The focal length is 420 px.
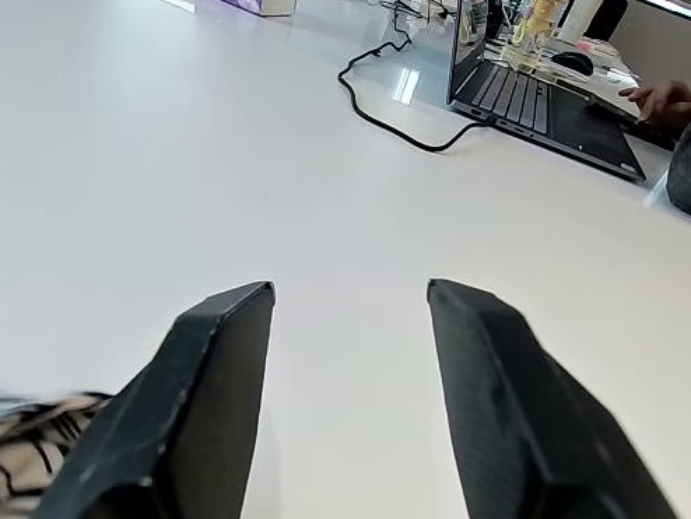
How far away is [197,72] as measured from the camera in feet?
1.331

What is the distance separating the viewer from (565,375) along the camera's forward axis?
0.206ft

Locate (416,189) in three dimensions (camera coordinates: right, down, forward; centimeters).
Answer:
(5.8, -5.7, 34.7)

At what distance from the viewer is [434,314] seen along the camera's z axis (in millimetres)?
103

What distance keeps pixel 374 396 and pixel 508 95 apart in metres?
0.578

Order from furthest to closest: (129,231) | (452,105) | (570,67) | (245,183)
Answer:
(570,67) → (452,105) → (245,183) → (129,231)

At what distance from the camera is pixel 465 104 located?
53.2 centimetres

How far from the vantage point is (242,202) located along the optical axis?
272 mm

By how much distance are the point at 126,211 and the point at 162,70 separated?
0.212m

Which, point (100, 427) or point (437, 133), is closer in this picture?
point (100, 427)

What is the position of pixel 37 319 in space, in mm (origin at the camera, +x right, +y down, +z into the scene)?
(-125, 24, 175)

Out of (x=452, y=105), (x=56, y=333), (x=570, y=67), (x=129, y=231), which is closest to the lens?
(x=56, y=333)

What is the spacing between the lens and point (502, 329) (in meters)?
0.070

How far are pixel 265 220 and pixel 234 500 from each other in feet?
0.668

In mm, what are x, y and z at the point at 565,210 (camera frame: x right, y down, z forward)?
(206, -46, 393)

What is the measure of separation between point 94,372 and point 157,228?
3.59 inches

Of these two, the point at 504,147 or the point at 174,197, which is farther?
the point at 504,147

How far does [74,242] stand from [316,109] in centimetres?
26.9

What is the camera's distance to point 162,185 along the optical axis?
10.37 inches

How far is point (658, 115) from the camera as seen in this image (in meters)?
0.681

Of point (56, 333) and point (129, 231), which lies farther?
point (129, 231)

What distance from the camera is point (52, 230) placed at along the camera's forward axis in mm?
213
